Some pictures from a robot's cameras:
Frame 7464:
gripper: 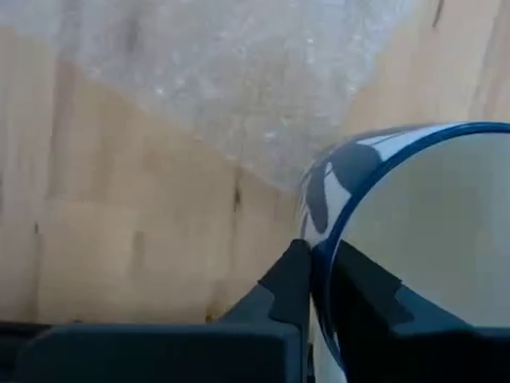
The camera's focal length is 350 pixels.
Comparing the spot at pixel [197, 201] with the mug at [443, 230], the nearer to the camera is the mug at [443, 230].
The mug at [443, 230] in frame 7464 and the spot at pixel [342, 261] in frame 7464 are 2.6 in apart.
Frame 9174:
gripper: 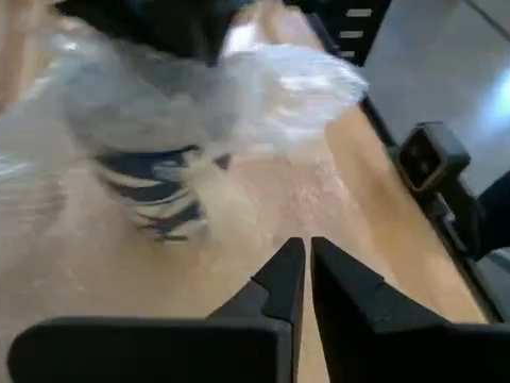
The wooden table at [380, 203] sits 11.3 in from the camera.
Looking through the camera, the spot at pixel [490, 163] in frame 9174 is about 51.6 in away.
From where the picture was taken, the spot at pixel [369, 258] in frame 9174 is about 10.1 in away.
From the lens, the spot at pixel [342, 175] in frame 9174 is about 11.9 in away.
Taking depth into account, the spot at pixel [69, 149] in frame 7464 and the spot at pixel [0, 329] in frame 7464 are 4.1 in apart.
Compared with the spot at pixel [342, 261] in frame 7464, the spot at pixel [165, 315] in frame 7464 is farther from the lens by 4.7 in.
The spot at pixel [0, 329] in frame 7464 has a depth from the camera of 7.4 in.
